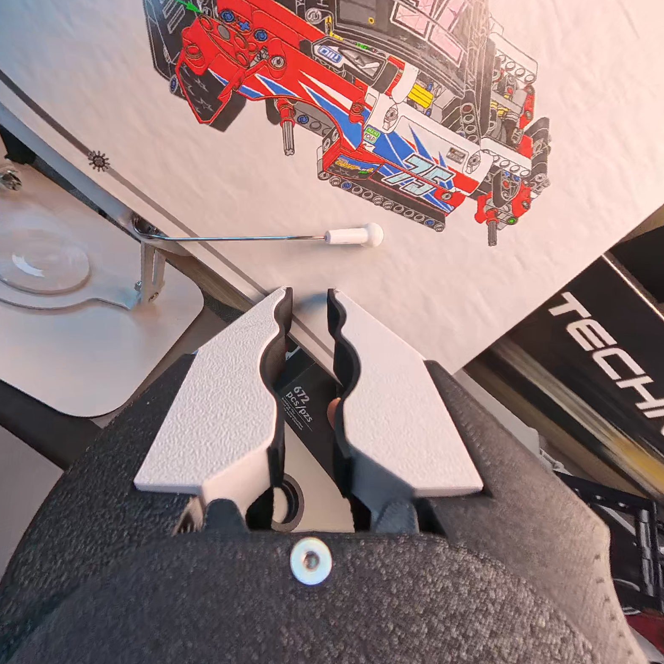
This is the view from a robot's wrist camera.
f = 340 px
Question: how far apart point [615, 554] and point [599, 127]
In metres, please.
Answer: 0.238 meters

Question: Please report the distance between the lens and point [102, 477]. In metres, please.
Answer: 0.063 meters

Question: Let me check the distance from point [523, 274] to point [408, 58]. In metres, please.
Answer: 0.089 meters

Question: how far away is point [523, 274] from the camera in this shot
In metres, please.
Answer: 0.139 meters

